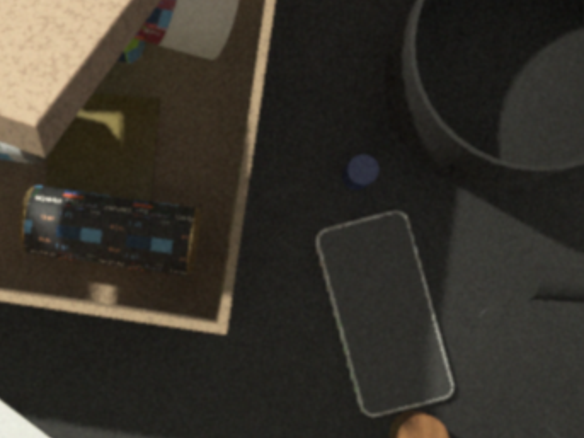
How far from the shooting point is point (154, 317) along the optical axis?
1.528ft

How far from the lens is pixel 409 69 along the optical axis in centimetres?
58.3

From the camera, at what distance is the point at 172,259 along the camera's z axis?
58.9 cm

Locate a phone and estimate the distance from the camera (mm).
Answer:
[383, 314], 643 mm

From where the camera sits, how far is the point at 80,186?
2.056 feet

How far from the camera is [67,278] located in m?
0.626

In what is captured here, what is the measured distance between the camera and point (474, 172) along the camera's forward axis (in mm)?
619

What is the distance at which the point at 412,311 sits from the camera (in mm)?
645

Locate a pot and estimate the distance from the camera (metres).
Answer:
(554, 34), 0.684 metres
